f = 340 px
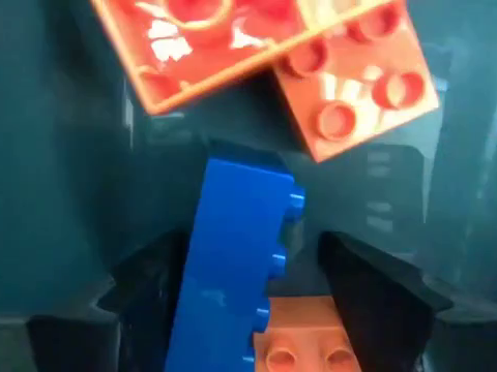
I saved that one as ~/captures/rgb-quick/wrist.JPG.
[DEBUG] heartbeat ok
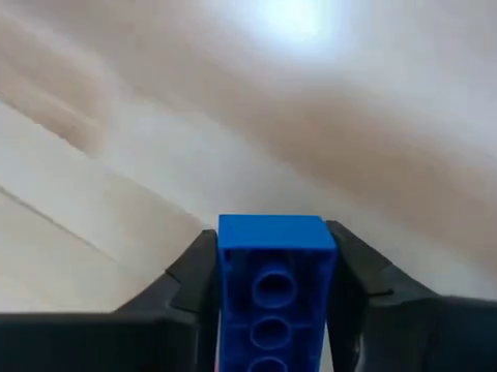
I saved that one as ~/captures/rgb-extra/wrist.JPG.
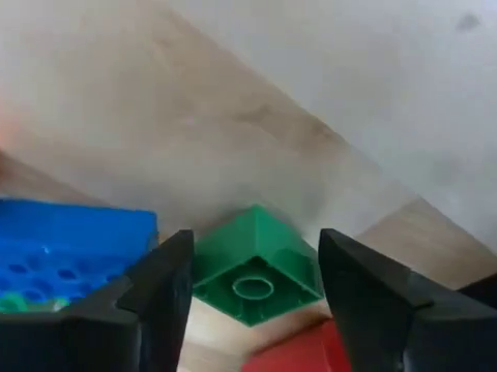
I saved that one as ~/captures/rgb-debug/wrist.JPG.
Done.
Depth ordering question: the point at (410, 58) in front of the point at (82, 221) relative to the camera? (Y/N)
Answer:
Y
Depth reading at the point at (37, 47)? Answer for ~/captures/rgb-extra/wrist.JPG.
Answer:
14.8 cm, roughly.
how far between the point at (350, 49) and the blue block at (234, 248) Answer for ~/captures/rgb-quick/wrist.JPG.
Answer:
Roughly 5.1 cm in a straight line.
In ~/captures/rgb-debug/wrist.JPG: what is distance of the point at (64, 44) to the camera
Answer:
I'd estimate 7.8 cm.
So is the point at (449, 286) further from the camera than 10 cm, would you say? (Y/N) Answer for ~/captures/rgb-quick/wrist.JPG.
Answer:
N
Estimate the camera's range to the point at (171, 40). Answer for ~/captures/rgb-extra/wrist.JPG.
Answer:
13.8 cm or so.
